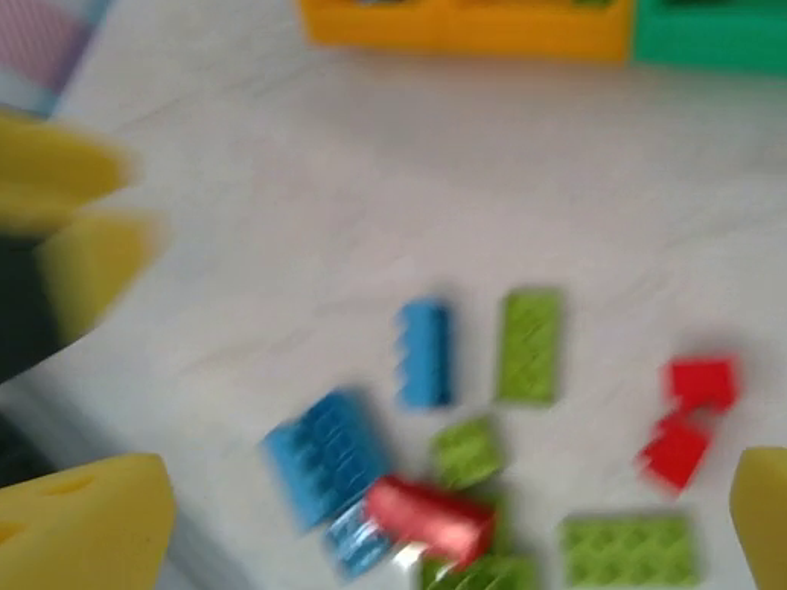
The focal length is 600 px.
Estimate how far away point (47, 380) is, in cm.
52.3
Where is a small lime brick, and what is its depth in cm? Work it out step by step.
Location: (466, 452)
Edge pixels: (436, 464), (497, 444)
Size in the image = √((497 - 436)² + (464 - 444)²) = 64 px
True size ≈ 3.6 cm
Distance from the camera = focal length × true size / size in the image = 600 × 3.6 / 64 = 33.8 cm
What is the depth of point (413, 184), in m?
0.411
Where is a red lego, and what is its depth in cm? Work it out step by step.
Location: (436, 517)
Edge pixels: (368, 493), (489, 544)
Size in the image = √((489 - 368)² + (544 - 493)²) = 131 px
True size ≈ 6.8 cm
Distance from the camera = focal length × true size / size in the image = 600 × 6.8 / 131 = 31.1 cm
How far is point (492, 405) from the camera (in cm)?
34.9
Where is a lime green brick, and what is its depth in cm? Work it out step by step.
Location: (615, 551)
Edge pixels: (564, 553), (693, 549)
Size in the image = √((693 - 564)² + (553 - 549)²) = 129 px
True size ≈ 6.2 cm
Distance from the camera = focal length × true size / size in the image = 600 × 6.2 / 129 = 28.8 cm
